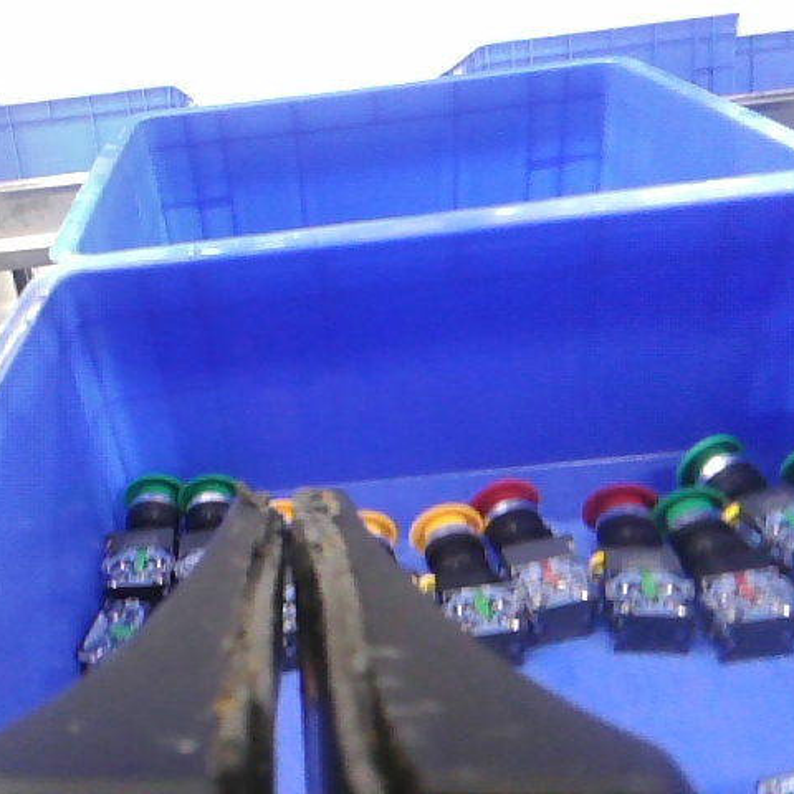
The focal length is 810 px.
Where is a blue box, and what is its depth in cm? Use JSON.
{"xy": [262, 174], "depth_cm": 72.2}
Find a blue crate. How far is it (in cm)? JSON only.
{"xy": [57, 136], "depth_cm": 140.8}
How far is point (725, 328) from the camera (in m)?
0.439
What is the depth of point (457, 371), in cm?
44.8
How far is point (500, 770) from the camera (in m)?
0.053
